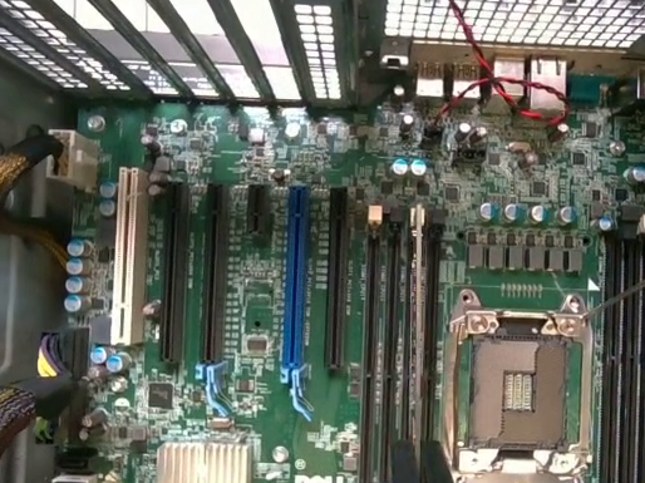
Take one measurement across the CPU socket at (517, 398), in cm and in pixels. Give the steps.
Real size ≈ 8.0 cm
Edge pixels: (441, 396), (592, 401)
Apparent size = √((592 - 441)² + (401 - 396)²) = 151 px
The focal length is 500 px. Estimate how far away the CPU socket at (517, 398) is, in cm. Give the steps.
Depth = focal length · real size / apparent size = 500 · 8.0 / 151 = 26.5 cm
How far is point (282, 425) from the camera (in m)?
0.25
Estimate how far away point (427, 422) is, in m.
0.25
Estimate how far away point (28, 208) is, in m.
0.23
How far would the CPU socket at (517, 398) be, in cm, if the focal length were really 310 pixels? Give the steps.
Depth = focal length · real size / apparent size = 310 · 8.0 / 151 = 16.4 cm
